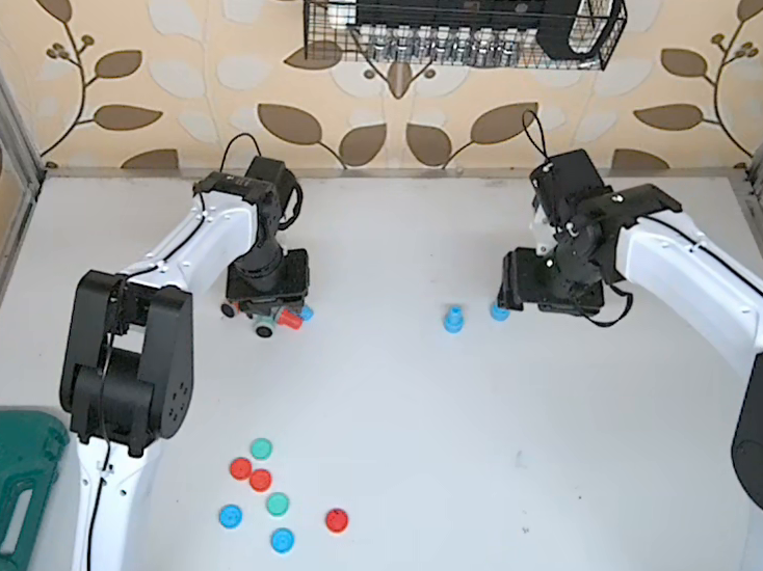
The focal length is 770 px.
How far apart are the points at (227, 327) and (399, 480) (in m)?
0.315
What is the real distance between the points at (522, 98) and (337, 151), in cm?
30.0
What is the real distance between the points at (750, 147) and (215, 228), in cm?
94.2
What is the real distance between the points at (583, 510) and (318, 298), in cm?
43.5
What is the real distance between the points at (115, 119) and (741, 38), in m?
0.923
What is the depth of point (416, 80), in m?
1.128
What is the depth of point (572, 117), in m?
1.186
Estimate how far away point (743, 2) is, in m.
1.026
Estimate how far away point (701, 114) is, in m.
1.176
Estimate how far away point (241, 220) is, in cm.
75.7
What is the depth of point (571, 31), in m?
0.876
